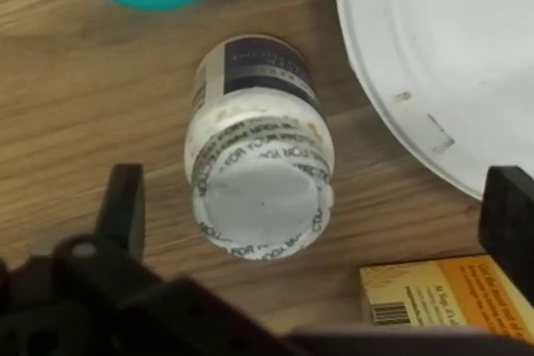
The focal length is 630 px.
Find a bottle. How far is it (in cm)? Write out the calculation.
Location: (260, 151)
Edge pixels: (184, 161), (329, 134)
Apparent span = sqrt((329 - 184)^2 + (161 - 134)^2) = 147 px
Physical span: about 4.3 cm
Distance from the camera = focal length * physical span / apparent span = 630 * 4.3 / 147 = 18.4 cm
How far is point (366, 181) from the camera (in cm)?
26.7
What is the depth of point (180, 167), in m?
0.269
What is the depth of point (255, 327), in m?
0.088
